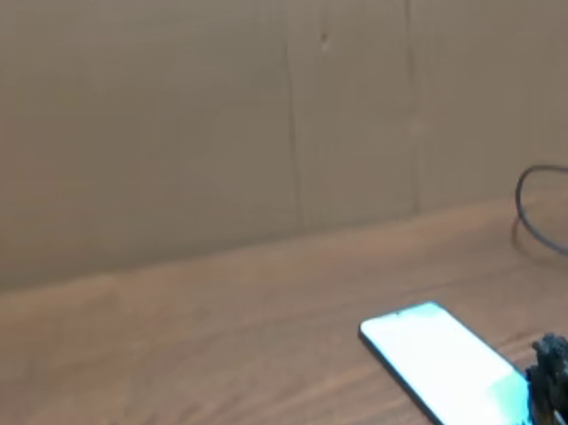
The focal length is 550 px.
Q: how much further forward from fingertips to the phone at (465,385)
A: 20.6 cm
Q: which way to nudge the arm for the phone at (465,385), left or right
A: right
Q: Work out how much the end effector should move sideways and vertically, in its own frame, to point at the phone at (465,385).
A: right 15.9 cm; down 22.3 cm
